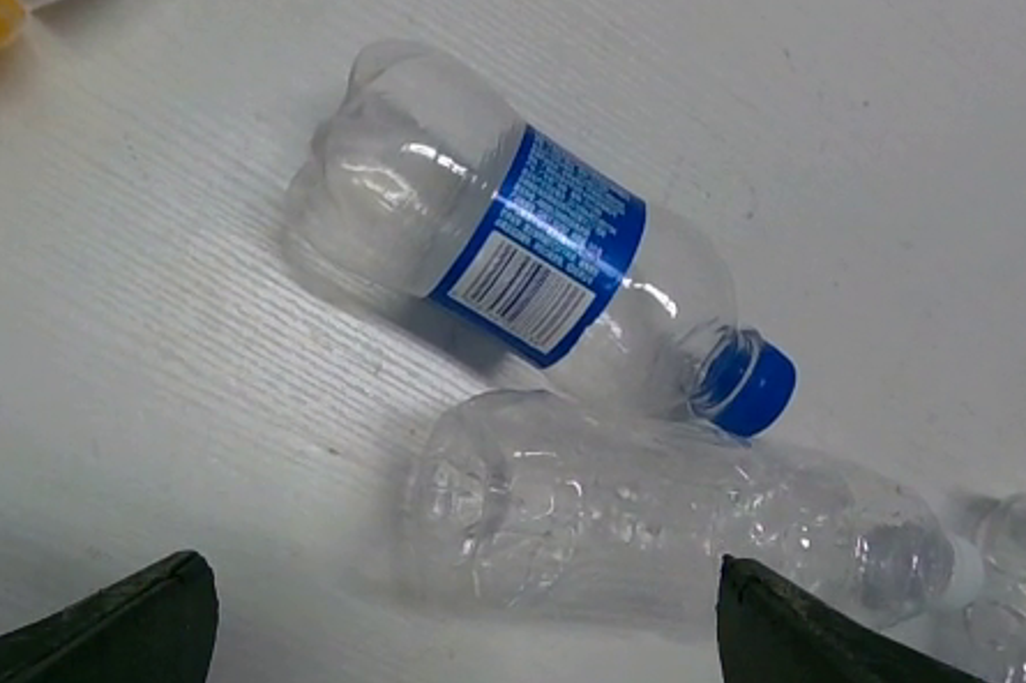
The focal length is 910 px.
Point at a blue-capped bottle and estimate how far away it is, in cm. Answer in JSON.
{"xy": [427, 194], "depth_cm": 23.2}
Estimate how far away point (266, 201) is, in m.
0.27
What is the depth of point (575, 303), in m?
0.24
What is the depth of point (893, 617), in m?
0.33
